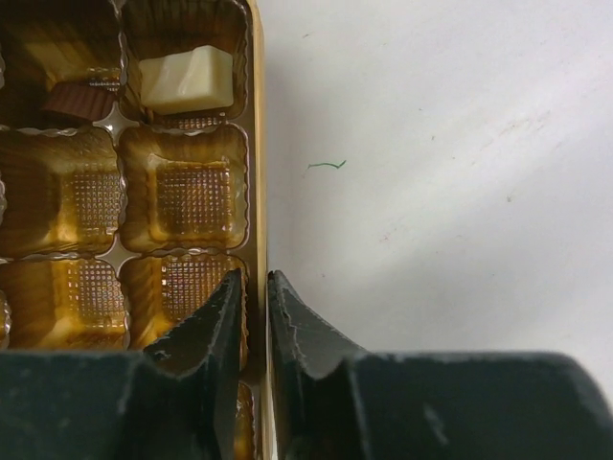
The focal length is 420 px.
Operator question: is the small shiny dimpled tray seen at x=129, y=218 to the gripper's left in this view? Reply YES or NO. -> YES
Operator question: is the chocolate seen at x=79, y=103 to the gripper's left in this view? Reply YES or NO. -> YES
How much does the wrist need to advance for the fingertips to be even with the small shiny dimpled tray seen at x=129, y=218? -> Something like 1.5 cm.
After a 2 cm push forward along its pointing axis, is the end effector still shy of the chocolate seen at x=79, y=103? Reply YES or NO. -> YES
